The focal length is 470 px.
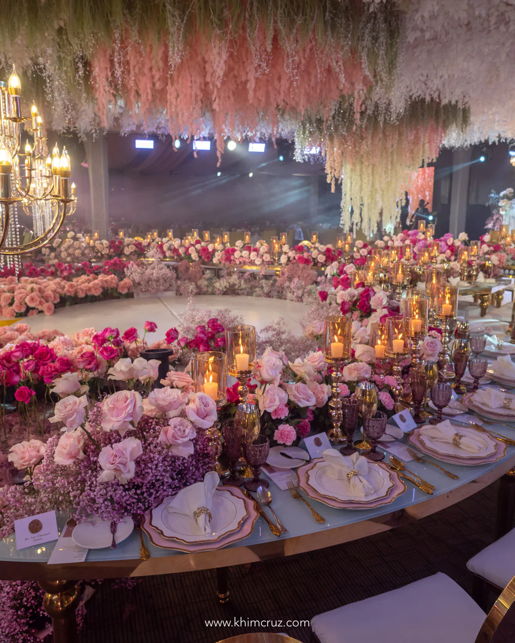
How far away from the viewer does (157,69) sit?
2.76 metres

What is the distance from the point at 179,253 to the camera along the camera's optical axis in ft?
20.0

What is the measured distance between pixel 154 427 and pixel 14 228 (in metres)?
3.90

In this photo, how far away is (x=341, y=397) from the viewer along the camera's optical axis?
1.66m

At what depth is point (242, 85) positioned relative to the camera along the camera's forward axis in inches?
121

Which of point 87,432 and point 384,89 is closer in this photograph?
point 87,432

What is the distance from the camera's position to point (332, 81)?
307cm

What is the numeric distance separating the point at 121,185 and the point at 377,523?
14.3m

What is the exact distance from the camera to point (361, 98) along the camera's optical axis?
3254 mm

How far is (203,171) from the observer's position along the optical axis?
14.7 m

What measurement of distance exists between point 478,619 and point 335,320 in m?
0.95

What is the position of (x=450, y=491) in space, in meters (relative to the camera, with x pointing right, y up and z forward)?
(0.52, -0.45, 1.25)

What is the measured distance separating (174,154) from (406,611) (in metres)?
12.9

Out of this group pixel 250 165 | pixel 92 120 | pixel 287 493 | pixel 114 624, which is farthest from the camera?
pixel 250 165

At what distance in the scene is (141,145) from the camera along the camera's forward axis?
10.5 metres

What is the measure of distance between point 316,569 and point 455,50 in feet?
9.67

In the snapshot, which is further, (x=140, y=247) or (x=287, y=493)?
(x=140, y=247)

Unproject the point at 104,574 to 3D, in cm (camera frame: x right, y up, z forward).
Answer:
(-32, -53, 99)

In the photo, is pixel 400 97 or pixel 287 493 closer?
pixel 287 493

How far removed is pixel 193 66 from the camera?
111 inches

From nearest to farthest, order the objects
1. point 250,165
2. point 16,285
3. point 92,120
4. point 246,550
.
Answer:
point 246,550 < point 16,285 < point 92,120 < point 250,165

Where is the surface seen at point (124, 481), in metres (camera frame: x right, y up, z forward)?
(-0.30, -0.36, 1.06)

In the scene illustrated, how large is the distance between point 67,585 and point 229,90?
2847 mm
